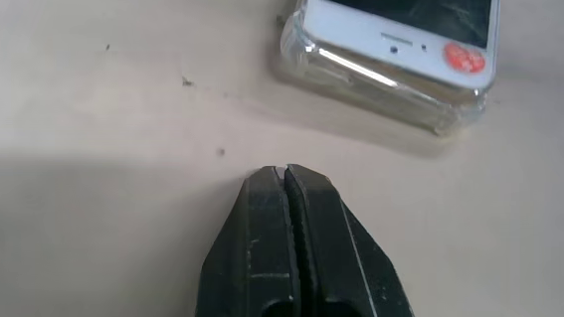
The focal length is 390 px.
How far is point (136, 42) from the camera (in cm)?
11.8
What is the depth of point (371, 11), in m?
0.118
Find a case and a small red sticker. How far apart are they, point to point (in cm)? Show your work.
Case: pixel (403, 94), depth ≈ 11.2 cm
Small red sticker: pixel (466, 60), depth ≈ 11.3 cm
Difference across the image ≈ 2.2 cm
Depth difference = 11.3 - 11.2 = 0.1 cm
Total distance = √(difference across the image² + depth difference²) = √(2.2² + 0.1²) = 2.2 cm
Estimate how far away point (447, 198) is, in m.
0.104
